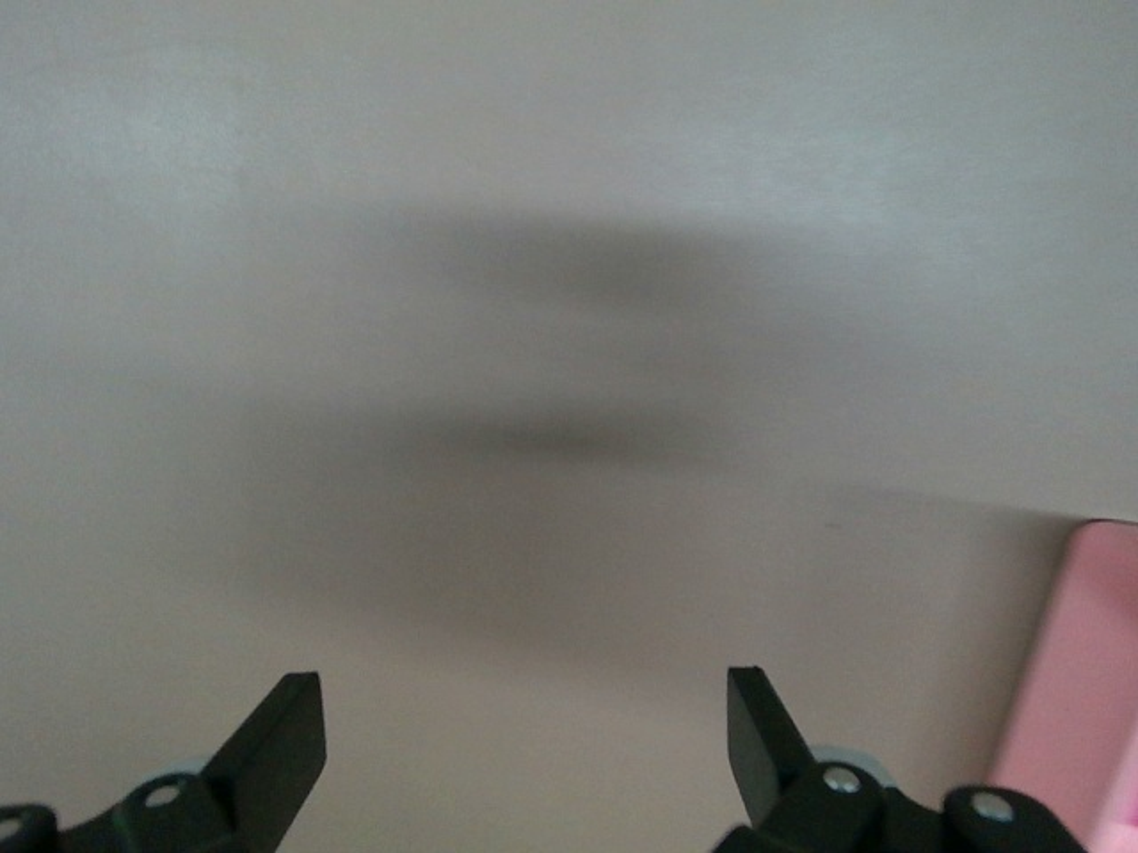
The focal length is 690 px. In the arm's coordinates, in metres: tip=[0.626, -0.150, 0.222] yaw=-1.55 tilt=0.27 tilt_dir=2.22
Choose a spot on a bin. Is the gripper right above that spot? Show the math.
Bin: at (1087, 685)
Spot straight below the gripper: (641, 428)
Gap right in the image ≈ 0.214 m
Gap up in the image ≈ -0.099 m
Image right, in the arm's axes = (cos(yaw), sin(yaw)) = (cos(-1.55), sin(-1.55)) = (0.021, -1.000)
Image up, in the arm's axes = (-sin(yaw), cos(yaw)) = (1.000, 0.021)
Move = gap right · image right + gap up · image up = 0.214 · (0.021, -1.000) + (-0.099) · (1.000, 0.021) = (-0.095, -0.216) m
Target = tip + move = (0.626, -0.150) + (-0.095, -0.216) = (0.531, -0.366) m
Length of the move = √((-0.095)² + (-0.216)²) = 0.236 m
Lined up (within 0.02 m)? 0.236 ≥ 0.02, so no
